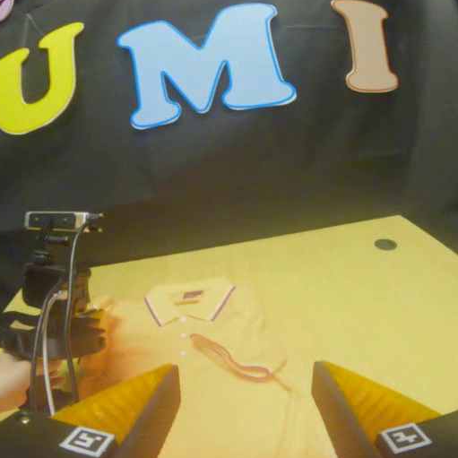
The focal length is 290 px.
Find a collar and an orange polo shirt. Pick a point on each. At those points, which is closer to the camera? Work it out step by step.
Collar: pixel (194, 299), depth: about 52.6 cm
Orange polo shirt: pixel (249, 407), depth: about 31.1 cm
Depths: 31.1 < 52.6
Answer: orange polo shirt
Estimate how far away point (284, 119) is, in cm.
54.5
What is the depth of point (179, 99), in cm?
49.9
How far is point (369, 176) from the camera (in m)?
0.654
